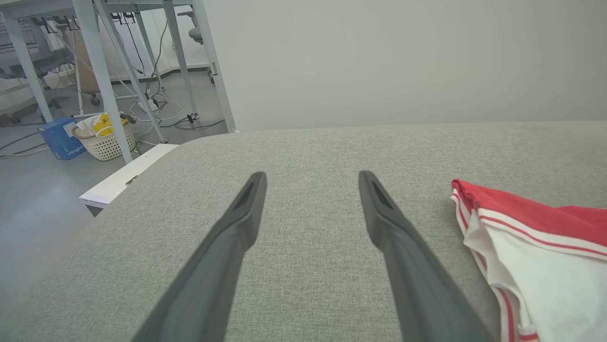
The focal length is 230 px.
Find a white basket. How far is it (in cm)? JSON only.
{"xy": [102, 146], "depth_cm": 126.6}
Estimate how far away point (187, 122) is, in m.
1.611
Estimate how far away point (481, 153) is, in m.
0.326
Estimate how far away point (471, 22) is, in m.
0.520
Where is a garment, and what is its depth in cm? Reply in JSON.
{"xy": [536, 243], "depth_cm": 18.3}
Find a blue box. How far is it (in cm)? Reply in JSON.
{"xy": [64, 144], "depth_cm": 131.3}
